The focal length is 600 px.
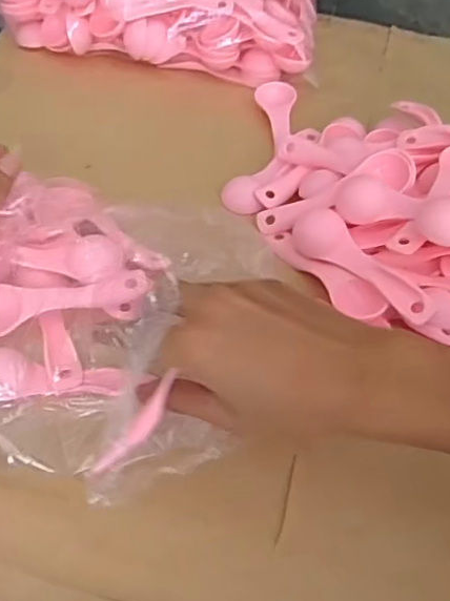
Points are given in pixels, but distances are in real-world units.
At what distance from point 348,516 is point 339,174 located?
9.51 inches

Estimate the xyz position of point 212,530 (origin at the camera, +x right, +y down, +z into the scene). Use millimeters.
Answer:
(-6, 120, 309)

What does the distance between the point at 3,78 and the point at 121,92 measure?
106 millimetres

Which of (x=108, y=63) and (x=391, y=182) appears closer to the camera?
(x=391, y=182)

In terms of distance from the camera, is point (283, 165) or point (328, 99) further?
point (328, 99)

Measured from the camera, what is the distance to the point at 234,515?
0.314m

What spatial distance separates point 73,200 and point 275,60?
23.4 centimetres

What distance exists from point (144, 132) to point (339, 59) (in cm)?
20.7

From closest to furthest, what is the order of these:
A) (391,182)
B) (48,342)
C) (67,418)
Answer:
(67,418)
(48,342)
(391,182)

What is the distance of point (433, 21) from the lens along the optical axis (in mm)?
666

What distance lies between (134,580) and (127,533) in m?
0.024

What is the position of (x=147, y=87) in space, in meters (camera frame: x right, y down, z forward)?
(-0.073, -0.201, 0.593)

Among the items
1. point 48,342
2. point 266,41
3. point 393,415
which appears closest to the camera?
point 393,415

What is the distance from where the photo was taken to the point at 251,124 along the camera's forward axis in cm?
58.6

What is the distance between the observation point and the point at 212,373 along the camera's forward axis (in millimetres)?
286

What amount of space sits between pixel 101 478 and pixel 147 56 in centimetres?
41.1

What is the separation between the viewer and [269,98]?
53.5 centimetres

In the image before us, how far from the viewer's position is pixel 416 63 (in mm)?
614

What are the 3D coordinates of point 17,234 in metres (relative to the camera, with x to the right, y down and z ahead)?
(-0.137, -0.043, 0.409)

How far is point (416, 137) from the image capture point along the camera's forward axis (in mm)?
465

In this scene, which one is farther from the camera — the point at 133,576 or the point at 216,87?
the point at 216,87

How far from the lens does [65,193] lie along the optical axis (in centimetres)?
45.0

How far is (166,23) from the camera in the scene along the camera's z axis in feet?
1.819
